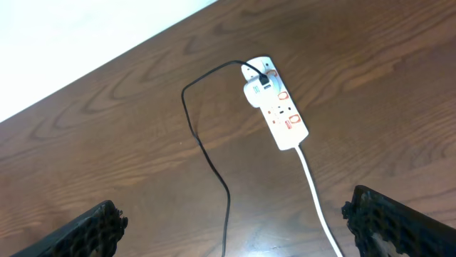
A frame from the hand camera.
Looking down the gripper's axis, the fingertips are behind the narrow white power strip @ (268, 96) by 14.6 inches.
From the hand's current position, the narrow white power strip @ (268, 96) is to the right.
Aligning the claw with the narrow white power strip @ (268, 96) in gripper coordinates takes 3.2 inches right and 2.5 inches down.
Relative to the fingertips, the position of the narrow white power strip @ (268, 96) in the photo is higher.
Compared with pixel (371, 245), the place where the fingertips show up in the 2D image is higher.
